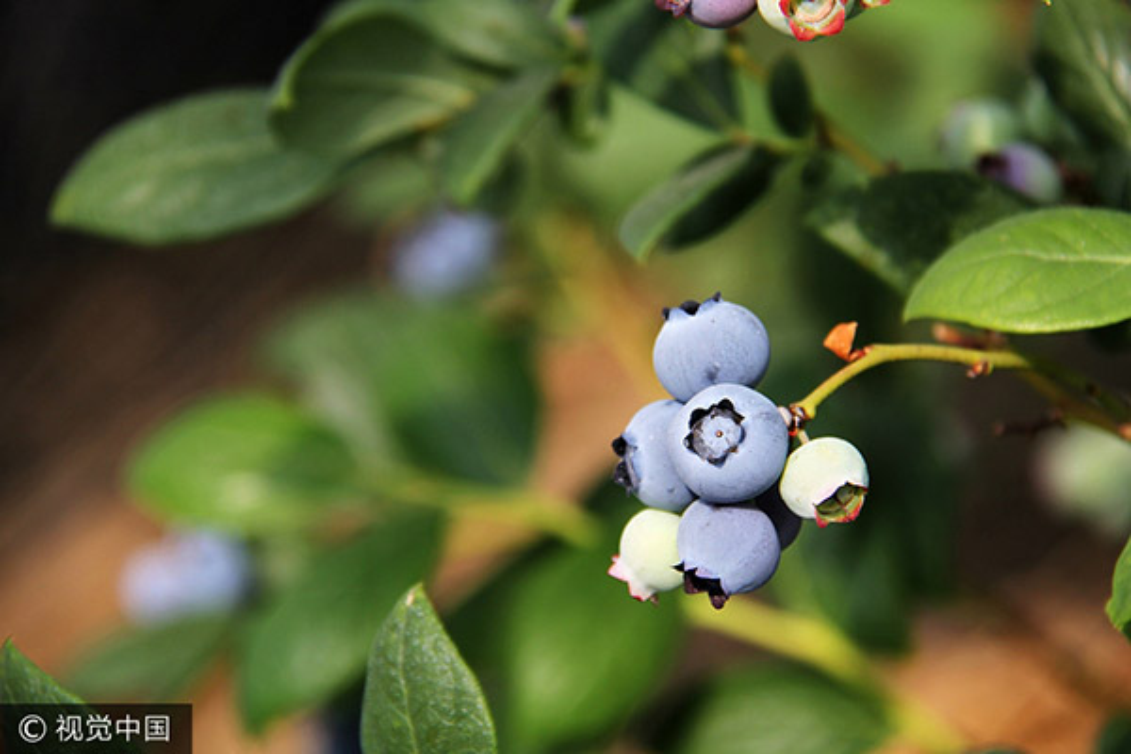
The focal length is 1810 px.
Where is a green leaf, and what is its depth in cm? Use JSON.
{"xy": [187, 172], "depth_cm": 29.7}
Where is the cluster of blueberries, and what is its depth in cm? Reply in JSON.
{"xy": [722, 464], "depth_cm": 21.2}
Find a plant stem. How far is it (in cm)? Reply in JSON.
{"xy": [983, 366], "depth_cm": 23.2}
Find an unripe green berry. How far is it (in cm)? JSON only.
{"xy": [649, 555], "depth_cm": 22.1}
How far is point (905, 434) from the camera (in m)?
0.385
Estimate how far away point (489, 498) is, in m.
0.409
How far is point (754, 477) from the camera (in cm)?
21.3
